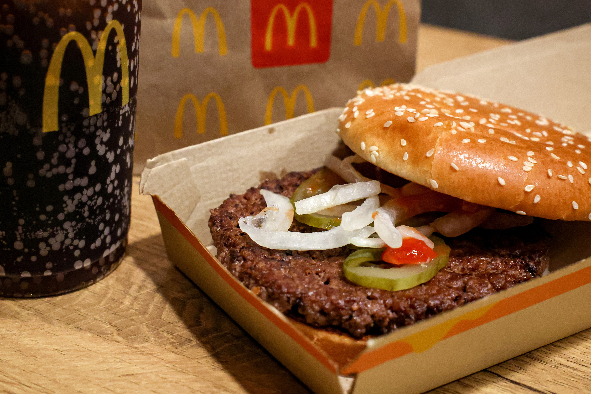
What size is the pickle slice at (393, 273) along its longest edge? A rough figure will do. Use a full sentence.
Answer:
The object referred to as the pickle slice at (393, 273) is roughly 31 millimetres long.
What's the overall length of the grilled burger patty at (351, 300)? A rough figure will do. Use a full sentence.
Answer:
Based on the photo, the length of the grilled burger patty at (351, 300) is estimated at 101 millimetres.
